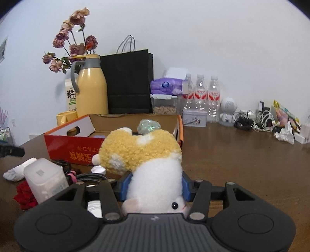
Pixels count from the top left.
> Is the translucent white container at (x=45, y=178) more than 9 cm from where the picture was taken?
yep
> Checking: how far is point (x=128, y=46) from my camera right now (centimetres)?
It's about 62.1 cm away.
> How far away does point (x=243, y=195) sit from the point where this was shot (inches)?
2.9 in.
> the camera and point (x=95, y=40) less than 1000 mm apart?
yep
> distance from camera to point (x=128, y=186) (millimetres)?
Roughly 111 mm from the viewpoint.
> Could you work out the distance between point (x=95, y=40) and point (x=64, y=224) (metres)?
Around 0.673 m, point to point.
